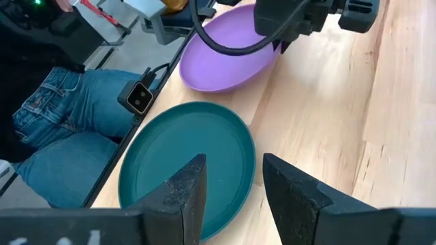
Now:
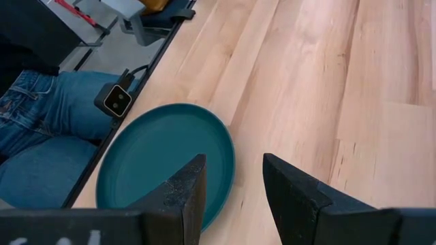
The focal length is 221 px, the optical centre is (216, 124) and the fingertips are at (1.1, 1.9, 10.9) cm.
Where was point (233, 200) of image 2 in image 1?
[253, 201]
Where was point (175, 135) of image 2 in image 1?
[195, 133]
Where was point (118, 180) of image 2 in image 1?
[138, 177]
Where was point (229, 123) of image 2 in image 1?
[249, 122]
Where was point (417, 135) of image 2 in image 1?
out of view
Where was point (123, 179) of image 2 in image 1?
[143, 177]
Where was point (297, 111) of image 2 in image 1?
[320, 111]
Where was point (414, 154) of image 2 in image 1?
out of view
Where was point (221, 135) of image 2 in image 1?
[241, 134]
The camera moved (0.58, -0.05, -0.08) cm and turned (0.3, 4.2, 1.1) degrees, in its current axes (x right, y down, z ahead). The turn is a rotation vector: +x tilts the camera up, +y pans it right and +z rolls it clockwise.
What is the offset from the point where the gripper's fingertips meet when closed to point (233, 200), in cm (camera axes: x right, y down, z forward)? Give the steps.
Match in image 1: (253, 201)
Lens distortion: small
Corrected for the turn = (253, 201) rotated by (-0.3, -4.2, -1.1) degrees = (238, 201)
Disparity in x = 238 - 233 = 5 px, too small to triangulate
Depth ≈ 26.8 cm
Right of the camera ≈ 2.0 cm
Down from the camera ≈ 9.4 cm
From the fingertips = (right, down, depth) - fingertips = (2.0, 9.4, 26.8) - (1.1, 1.9, 10.9) = (0.9, 7.5, 15.9) cm
Between the fingers? no
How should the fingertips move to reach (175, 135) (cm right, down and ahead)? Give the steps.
Match in image 1: (195, 133)
Lens distortion: small
Corrected for the turn = (195, 133) rotated by (-0.3, -4.2, -1.1) degrees = (179, 135)
Disparity in x = 179 - 175 = 4 px, too small to triangulate
Depth ≈ 33.2 cm
Right of the camera = (x - centre x) · depth / focal length = (175 - 216) · 33.2 / 221 = -6.2 cm
Down from the camera = (y - centre y) · depth / focal length = (135 - 124) · 33.2 / 221 = 1.7 cm
From the fingertips = (right, down, depth) - fingertips = (-6.2, 1.7, 33.2) - (1.1, 1.9, 10.9) = (-7.3, -0.2, 22.3) cm
Between the fingers? no
